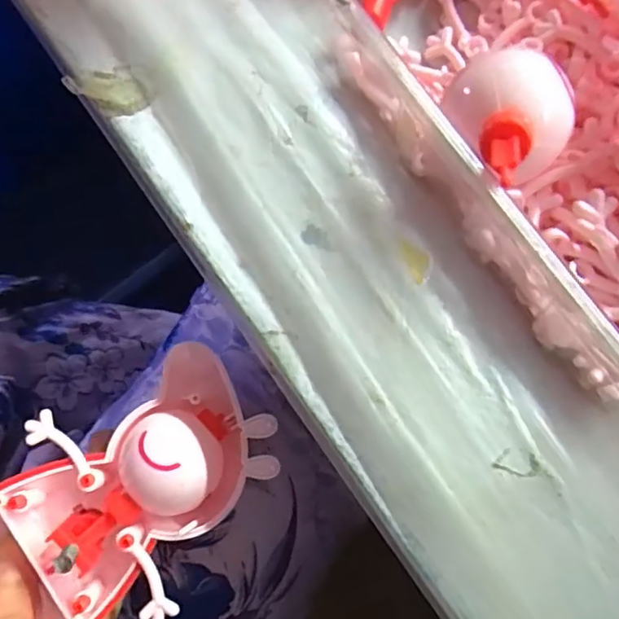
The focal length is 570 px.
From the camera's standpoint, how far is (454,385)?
162 millimetres

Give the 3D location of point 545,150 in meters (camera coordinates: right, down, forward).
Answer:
(0.063, -0.043, 0.153)

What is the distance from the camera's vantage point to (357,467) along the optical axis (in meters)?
0.154

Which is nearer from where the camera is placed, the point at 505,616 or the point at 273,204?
the point at 505,616

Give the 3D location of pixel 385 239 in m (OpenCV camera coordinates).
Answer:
(0.024, -0.022, 0.177)

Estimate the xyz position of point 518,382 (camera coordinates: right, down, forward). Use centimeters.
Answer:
(5.9, 2.1, 16.2)

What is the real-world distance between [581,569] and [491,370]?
5.5cm

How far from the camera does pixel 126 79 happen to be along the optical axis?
0.194 m

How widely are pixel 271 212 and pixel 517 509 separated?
11.0 centimetres

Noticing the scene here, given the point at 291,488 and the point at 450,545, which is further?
the point at 291,488

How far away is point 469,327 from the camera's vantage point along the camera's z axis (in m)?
0.168

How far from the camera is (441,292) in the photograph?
172mm

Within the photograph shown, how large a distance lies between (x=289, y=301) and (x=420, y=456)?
57 millimetres

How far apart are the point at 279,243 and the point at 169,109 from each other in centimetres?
6.2

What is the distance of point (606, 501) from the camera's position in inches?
5.99

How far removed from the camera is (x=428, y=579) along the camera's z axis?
0.479 feet

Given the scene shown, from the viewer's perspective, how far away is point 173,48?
200 millimetres

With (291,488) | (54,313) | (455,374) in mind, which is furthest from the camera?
(54,313)

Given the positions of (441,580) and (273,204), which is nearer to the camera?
(441,580)

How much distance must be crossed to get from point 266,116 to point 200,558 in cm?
16.8

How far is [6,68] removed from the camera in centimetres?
83.8

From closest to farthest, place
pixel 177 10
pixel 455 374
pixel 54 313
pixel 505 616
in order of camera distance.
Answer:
pixel 505 616
pixel 455 374
pixel 177 10
pixel 54 313

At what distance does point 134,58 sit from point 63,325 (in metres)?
0.278
